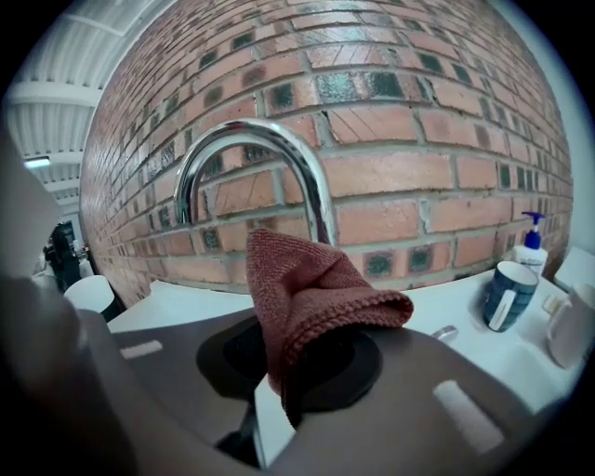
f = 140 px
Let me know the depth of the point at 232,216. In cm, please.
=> About 20.2 centimeters.
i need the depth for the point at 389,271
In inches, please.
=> About 6.9 inches.
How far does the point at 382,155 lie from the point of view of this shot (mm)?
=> About 141 millimeters.
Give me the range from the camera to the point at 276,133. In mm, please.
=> About 83 millimeters.
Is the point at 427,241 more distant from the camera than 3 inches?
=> Yep.
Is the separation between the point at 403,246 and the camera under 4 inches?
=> Nope.
